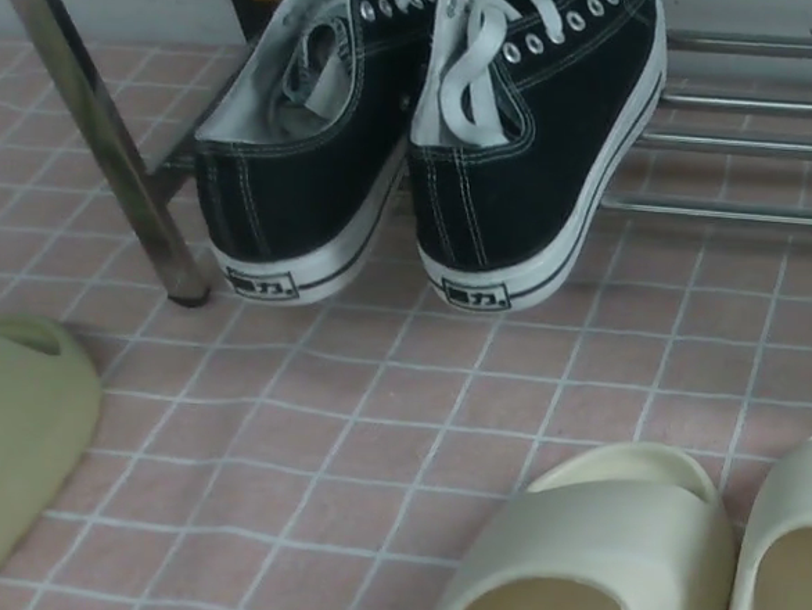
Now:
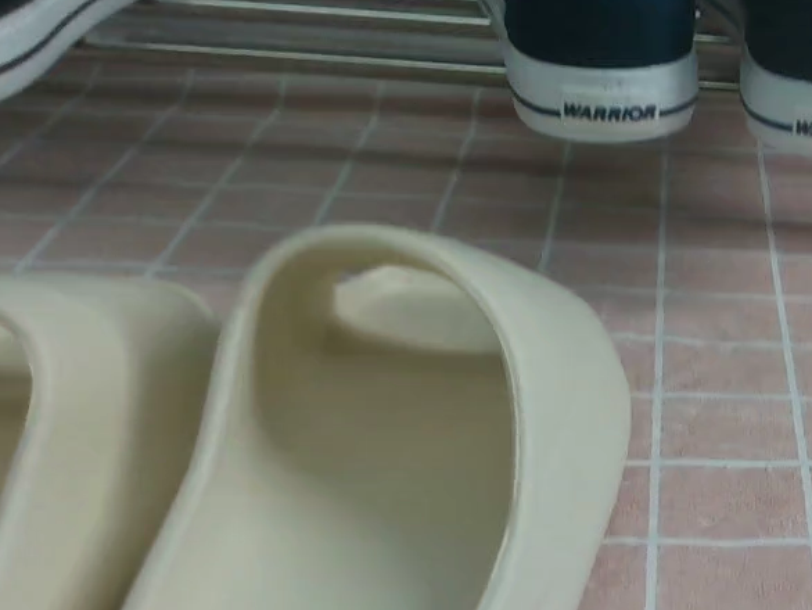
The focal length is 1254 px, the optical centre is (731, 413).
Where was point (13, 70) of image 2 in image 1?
[558, 274]
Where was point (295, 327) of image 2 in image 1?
[779, 558]
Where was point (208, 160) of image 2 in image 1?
[673, 255]
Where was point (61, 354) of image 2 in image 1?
out of view
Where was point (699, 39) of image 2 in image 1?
out of view
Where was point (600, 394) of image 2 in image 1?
out of view
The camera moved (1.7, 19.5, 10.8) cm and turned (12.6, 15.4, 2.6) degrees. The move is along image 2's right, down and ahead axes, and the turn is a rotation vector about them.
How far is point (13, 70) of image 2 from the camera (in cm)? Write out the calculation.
In image 1: (558, 274)
Lens distortion: small
Corrected for the turn = (558, 274) rotated by (-12.6, -15.4, -2.6) degrees = (190, 569)
Shift in y = 569 - 70 = 499 px
Pixels from centre = 569 - 413 = 156 px
Depth = (focal length × move down - pixels from centre × move ahead) / shift = (1254 × 19.5 - 156 × 10.8) / 499 = (24453 - 1684.8) / 499 = 22768.2 / 499 = 45.6 cm
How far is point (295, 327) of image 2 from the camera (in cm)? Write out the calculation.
In image 1: (779, 558)
Lens distortion: small
Corrected for the turn = (779, 558) rotated by (-12.6, -15.4, -2.6) degrees = (443, 865)
Shift in y = 865 - 327 = 538 px
Pixels from centre = 865 - 413 = 452 px
Depth = (focal length × move down - pixels from centre × move ahead) / shift = (1254 × 19.5 - 452 × 10.8) / 538 = (24453 - 4881.6) / 538 = 19571.4 / 538 = 36.4 cm
